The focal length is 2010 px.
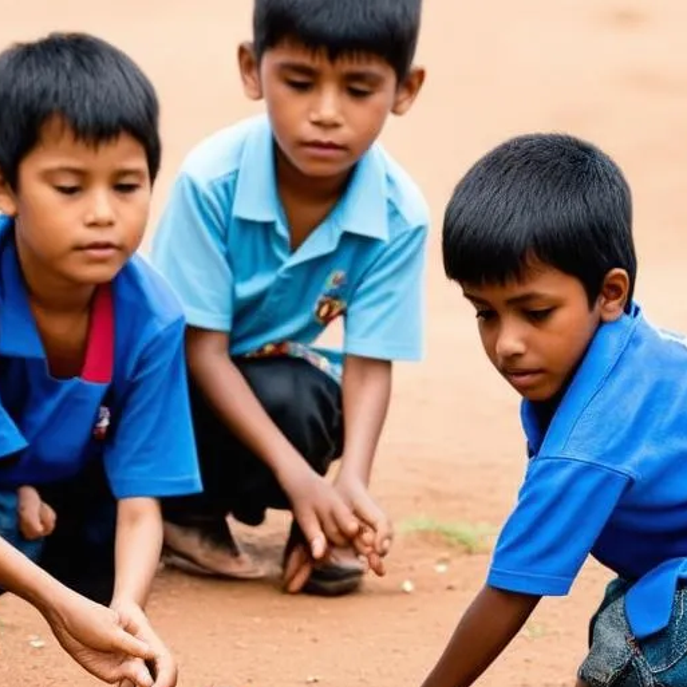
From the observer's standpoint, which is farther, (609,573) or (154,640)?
(609,573)

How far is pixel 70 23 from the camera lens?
59.4ft

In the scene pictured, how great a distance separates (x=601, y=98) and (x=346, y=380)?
9351 mm

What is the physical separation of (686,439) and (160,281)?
1.86 meters

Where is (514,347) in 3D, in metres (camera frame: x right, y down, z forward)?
(0.39, 0.01, 4.62)

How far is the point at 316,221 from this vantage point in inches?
263

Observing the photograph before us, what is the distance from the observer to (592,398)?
4575 mm

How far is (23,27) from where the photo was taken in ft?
58.7

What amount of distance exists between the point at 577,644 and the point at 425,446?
96.0 inches

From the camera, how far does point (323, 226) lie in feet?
21.7

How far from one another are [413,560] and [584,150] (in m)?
2.38

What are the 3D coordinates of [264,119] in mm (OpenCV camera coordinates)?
(-265, -748, 6766)

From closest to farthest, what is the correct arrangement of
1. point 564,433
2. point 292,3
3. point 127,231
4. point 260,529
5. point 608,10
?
point 564,433 < point 127,231 < point 292,3 < point 260,529 < point 608,10

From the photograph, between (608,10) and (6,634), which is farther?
(608,10)

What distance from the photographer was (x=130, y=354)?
228 inches

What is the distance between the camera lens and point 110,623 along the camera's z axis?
4.65 m

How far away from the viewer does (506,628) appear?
14.8ft

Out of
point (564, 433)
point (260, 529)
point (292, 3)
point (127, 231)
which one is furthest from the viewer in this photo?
point (260, 529)

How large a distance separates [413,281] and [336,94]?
0.73m

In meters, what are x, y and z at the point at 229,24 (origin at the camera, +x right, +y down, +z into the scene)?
(-1.01, -2.82, 17.93)

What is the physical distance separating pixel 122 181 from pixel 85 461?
3.40ft

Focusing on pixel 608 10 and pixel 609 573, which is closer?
pixel 609 573

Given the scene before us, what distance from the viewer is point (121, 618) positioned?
4826 millimetres
